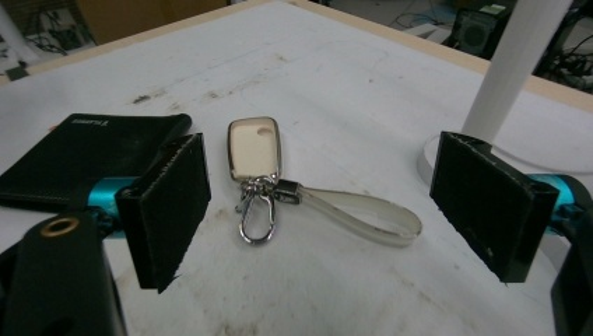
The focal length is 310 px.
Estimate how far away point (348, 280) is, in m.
0.167
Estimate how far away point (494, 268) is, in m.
0.082
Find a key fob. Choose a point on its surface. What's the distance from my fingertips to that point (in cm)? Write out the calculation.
Where the fingertips would meet: at (320, 185), depth ≈ 11.2 cm
Key fob: at (255, 147), depth ≈ 22.6 cm
Forward = object depth − fingertip depth = 22.6 − 11.2 = 11.4 cm
Right of the fingertips ≈ -3.9 cm
Down from the fingertips ≈ -2.1 cm
Distance = √(forward² + right² + down²) = √(11.4² + (-3.9)² + (-2.1)²) = 12.2 cm
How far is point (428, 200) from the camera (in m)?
0.203
